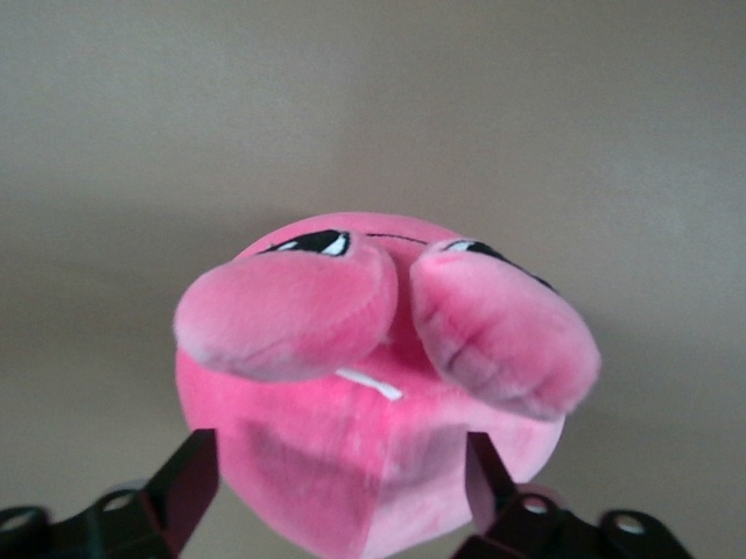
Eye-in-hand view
### I need the distance from the fingertips to the toy at (385, 313). (in mm) Answer in a sentence.
Right now, the toy at (385, 313) is 74 mm from the gripper tips.

